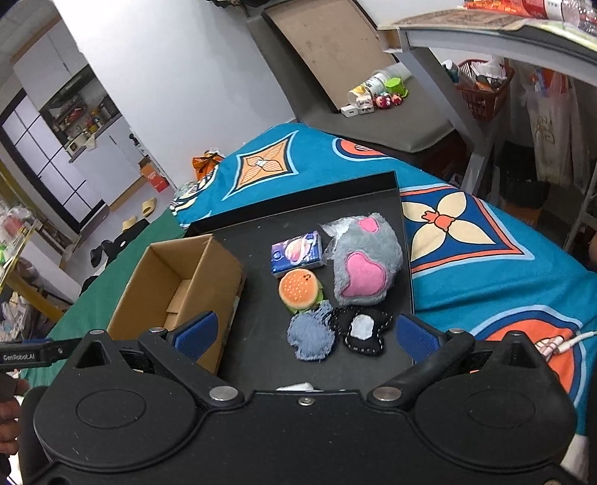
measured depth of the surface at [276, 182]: 55.7 centimeters
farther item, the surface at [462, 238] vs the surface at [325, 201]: The surface at [325, 201]
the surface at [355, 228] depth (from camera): 27.9 centimeters
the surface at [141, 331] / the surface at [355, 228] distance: 35.4 centimeters
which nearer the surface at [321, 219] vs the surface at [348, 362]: The surface at [348, 362]
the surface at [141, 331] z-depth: 36.6 centimeters
